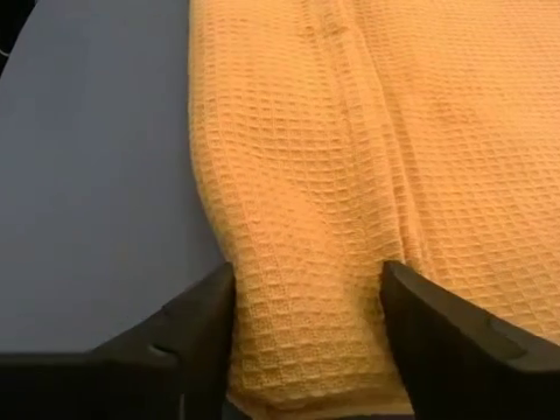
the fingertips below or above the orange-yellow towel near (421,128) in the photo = below
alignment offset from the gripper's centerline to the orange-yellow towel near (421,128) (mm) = 42 right; 36 up
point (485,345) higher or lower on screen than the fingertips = lower
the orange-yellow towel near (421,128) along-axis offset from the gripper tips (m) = 0.04
